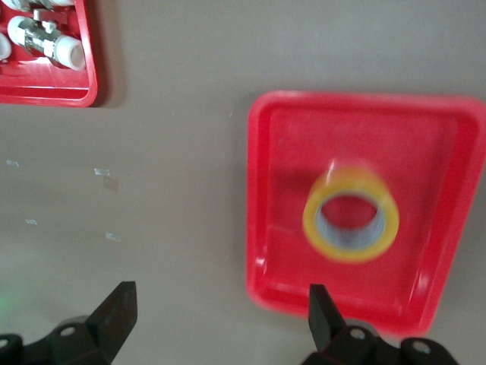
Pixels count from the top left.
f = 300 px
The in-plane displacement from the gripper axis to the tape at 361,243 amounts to 16.1 centimetres to the right and 4.1 centimetres down.
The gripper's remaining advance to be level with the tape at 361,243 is 20.4 centimetres.
